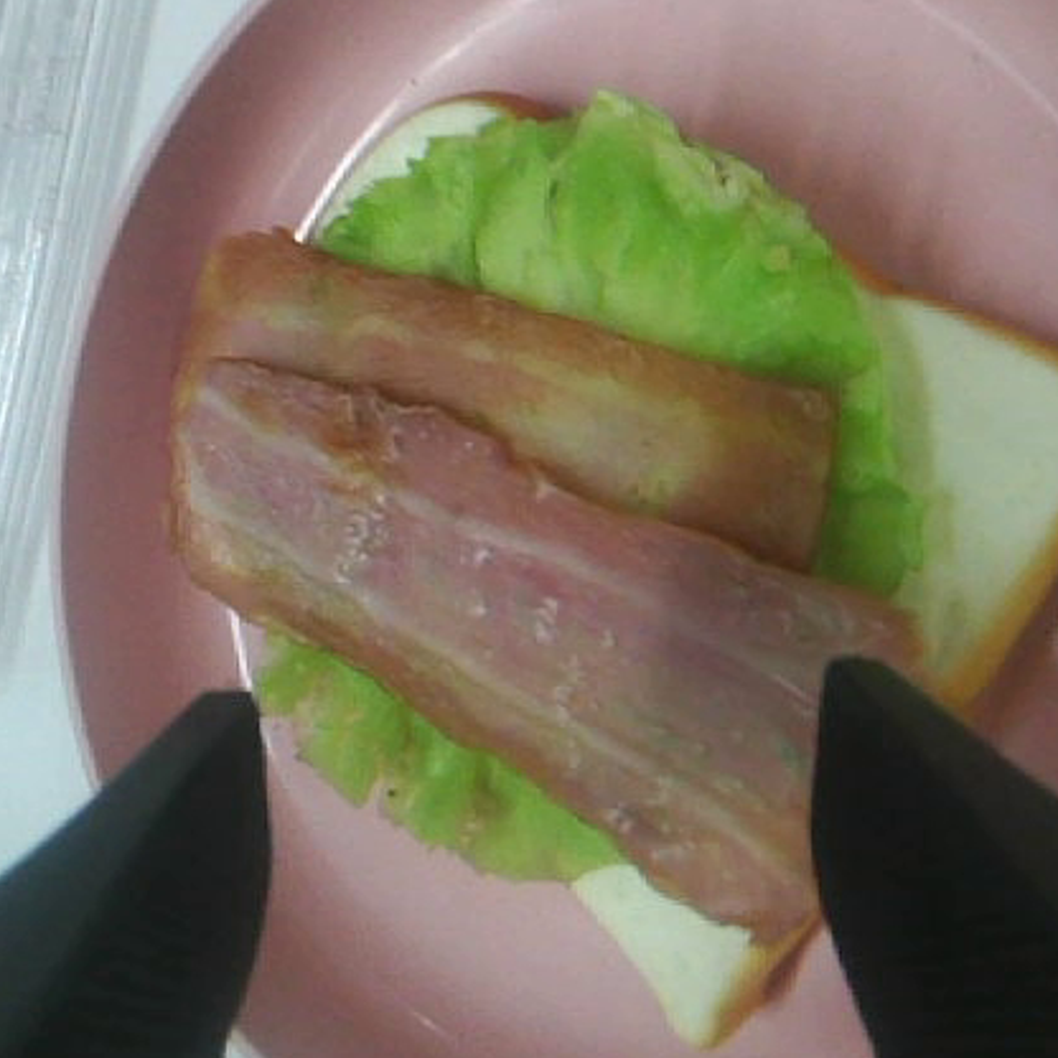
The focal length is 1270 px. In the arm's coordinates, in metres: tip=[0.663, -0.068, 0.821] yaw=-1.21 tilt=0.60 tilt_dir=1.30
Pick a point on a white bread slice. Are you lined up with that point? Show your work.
White bread slice: pixel (1000, 443)
Going straight down, the gripper lands at: (704, 667)
Offset right in the image ≈ 0.034 m
Offset up in the image ≈ 0.030 m
Image right, in the arm's axes = (cos(yaw), sin(yaw)) = (cos(-1.21), sin(-1.21)) = (0.353, -0.936)
Image up, in the arm's axes = (-sin(yaw), cos(yaw)) = (0.936, 0.353)
Move = offset right × image right + offset up × image up = 0.034 × (0.353, -0.936) + 0.030 × (0.936, 0.353) = (0.040, -0.021) m
Target = tip + move = (0.663, -0.068) + (0.040, -0.021) = (0.703, -0.089) m
Distance to move = √(0.040² + (-0.021)²) = 0.045 m
Lined up (within 0.02 m)? 0.045 ≥ 0.02, so no
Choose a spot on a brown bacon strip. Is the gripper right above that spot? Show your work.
Brown bacon strip: pixel (542, 372)
Going straight down, the gripper lands at: (704, 667)
Offset right in the image ≈ -0.030 m
Offset up in the image ≈ 0.039 m
Image right, in the arm's axes = (cos(yaw), sin(yaw)) = (cos(-1.21), sin(-1.21)) = (0.353, -0.936)
Image up, in the arm's axes = (-sin(yaw), cos(yaw)) = (0.936, 0.353)
Move = offset right × image right + offset up × image up = -0.030 × (0.353, -0.936) + 0.039 × (0.936, 0.353) = (0.026, 0.042) m
Target = tip + move = (0.663, -0.068) + (0.026, 0.042) = (0.689, -0.026) m
Distance to move = √(0.026² + 0.042²) = 0.049 m
Lined up (within 0.02 m)? 0.049 ≥ 0.02, so no
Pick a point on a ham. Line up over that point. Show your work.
Ham: pixel (542, 609)
Going straight down, the gripper lands at: (704, 667)
Offset right in the image ≈ -0.026 m
Offset up in the image ≈ 0.005 m
Image right, in the arm's axes = (cos(yaw), sin(yaw)) = (cos(-1.21), sin(-1.21)) = (0.353, -0.936)
Image up, in the arm's axes = (-sin(yaw), cos(yaw)) = (0.936, 0.353)
Move = offset right × image right + offset up × image up = -0.026 × (0.353, -0.936) + 0.005 × (0.936, 0.353) = (-0.004, 0.026) m
Target = tip + move = (0.663, -0.068) + (-0.004, 0.026) = (0.659, -0.042) m
Distance to move = √((-0.004)² + 0.026²) = 0.026 m
Already lined up (within 0.02 m)? 0.026 ≥ 0.02, so no
